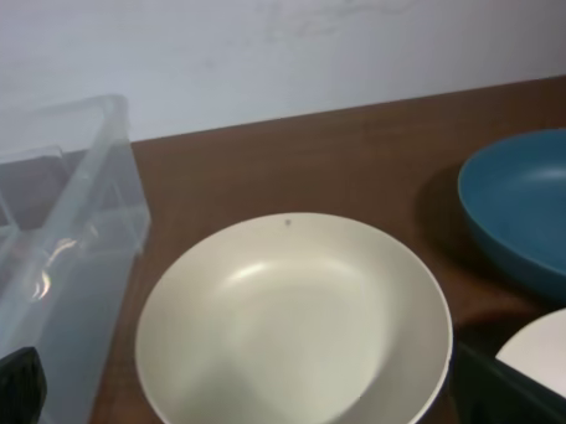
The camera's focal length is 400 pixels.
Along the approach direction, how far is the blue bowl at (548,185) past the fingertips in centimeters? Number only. 28.4
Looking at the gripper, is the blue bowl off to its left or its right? right
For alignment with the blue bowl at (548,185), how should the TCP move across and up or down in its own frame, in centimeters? 28.8 to the right, 5.3 down
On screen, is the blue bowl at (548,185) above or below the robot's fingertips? above
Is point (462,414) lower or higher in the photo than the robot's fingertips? lower
